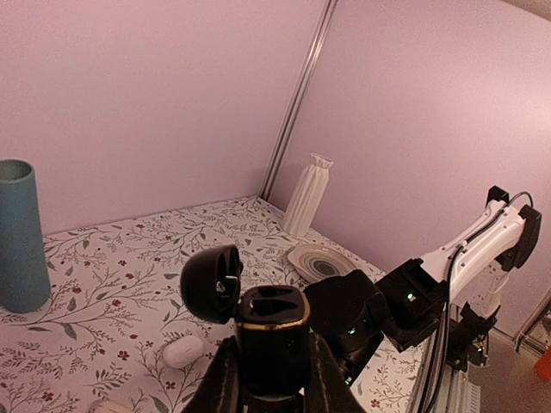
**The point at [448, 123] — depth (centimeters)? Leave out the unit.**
70.6

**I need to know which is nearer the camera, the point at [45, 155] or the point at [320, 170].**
point at [45, 155]

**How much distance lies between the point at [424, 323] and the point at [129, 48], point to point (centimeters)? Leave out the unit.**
63.4

